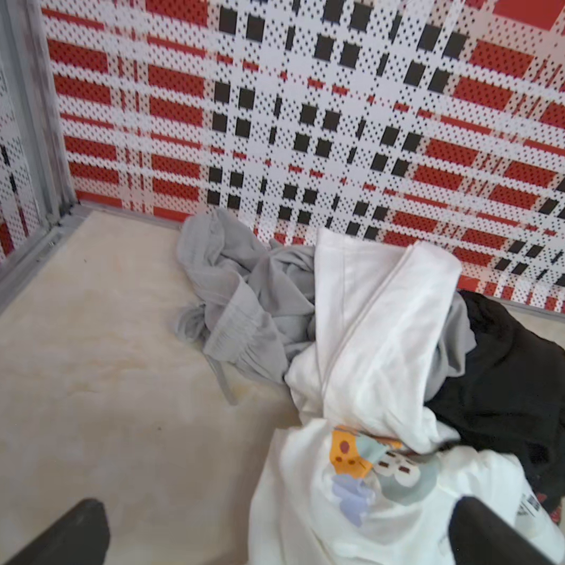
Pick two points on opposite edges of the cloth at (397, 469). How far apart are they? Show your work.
True size ~ 20.1 cm
Edges: (283, 430), (552, 522)
Size in pixels = sqrt((552 - 283)**2 + (522 - 430)**2) = 284 px
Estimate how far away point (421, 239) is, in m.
0.568
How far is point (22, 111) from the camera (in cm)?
43.7
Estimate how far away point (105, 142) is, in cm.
49.3
